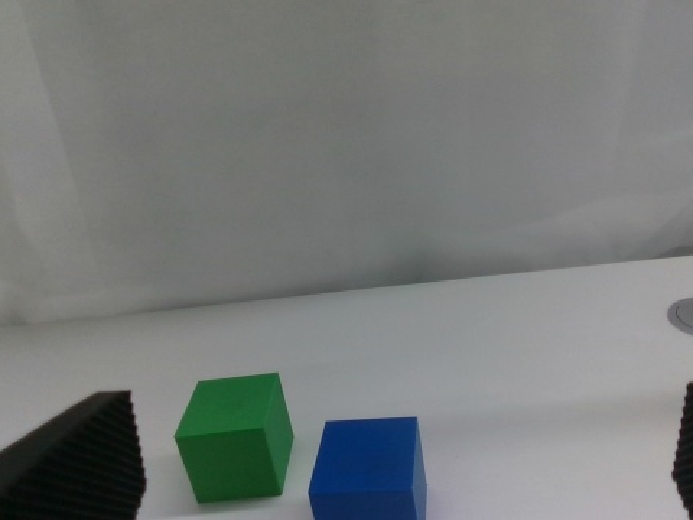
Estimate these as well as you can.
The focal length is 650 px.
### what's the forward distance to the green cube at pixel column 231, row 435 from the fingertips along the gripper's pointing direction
Approx. 20.1 centimetres.

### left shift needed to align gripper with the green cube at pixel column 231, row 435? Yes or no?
Yes.

